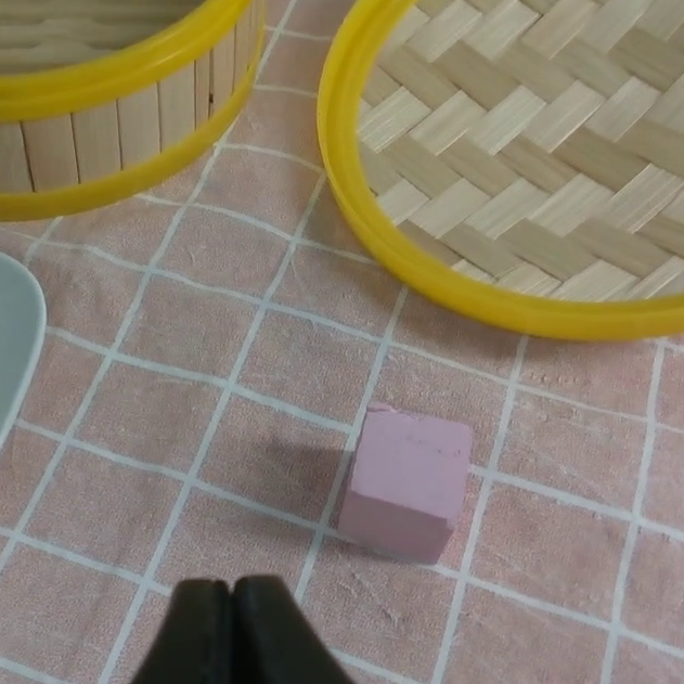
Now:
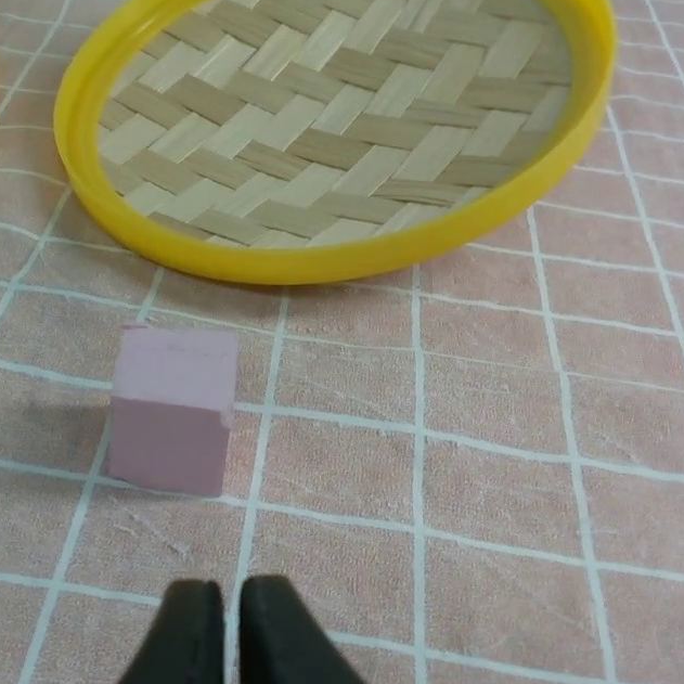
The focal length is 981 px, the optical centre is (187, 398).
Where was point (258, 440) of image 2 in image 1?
[476, 506]
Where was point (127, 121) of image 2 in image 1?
[390, 96]
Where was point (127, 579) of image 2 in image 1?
[344, 638]
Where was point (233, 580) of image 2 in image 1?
[437, 654]
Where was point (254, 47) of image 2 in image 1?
[537, 12]
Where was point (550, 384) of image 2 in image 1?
out of view
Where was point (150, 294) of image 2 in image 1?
[391, 321]
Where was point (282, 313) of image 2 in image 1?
[519, 355]
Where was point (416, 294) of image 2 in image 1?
[662, 344]
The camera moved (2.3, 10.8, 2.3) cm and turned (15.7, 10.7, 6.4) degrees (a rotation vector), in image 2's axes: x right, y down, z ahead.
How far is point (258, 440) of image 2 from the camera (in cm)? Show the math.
In image 1: (476, 506)
Lens distortion: small
With the camera's turn undone = (476, 506) rotated by (-15.7, -10.7, -6.4) degrees = (322, 759)
Disparity in y = 759 - 440 = 319 px
Pixels from centre = 759 - 398 = 361 px
Depth = (focal length × move down - pixels from centre × move ahead) / disparity = (981 × 10.8 - 361 × 2.3) / 319 = (10594.8 - 830.3) / 319 = 9764.5 / 319 = 30.6 cm
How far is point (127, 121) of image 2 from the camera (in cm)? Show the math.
In image 1: (390, 96)
Lens distortion: small
With the camera's turn undone = (390, 96) rotated by (-15.7, -10.7, -6.4) degrees = (180, 368)
Disparity in y = 368 - 121 = 247 px
Pixels from centre = 368 - 398 = -30 px
Depth = (focal length × move down - pixels from centre × move ahead) / disparity = (981 × 10.8 - (-30) × 2.3) / 247 = (10594.8 - (-69)) / 247 = 10663.8 / 247 = 43.2 cm
